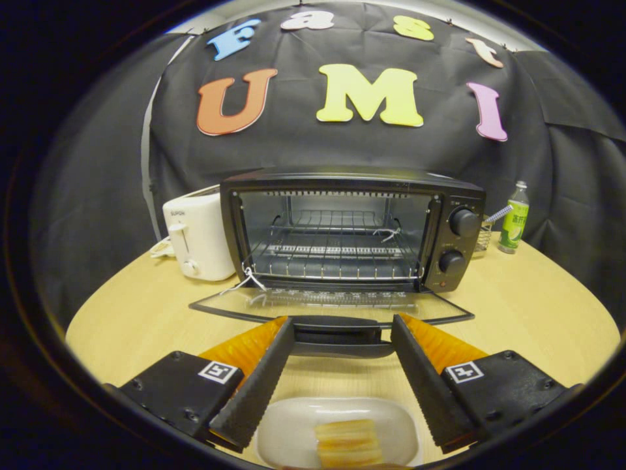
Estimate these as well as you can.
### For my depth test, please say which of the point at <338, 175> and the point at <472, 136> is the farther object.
The point at <472, 136> lies farther out.

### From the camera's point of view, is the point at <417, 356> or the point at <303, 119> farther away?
The point at <303, 119> is deeper.

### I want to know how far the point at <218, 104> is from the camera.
That's 54.6 centimeters.

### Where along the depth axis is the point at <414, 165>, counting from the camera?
Looks like 57.2 centimeters.

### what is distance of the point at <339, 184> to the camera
Somewhere near 21.4 centimeters.

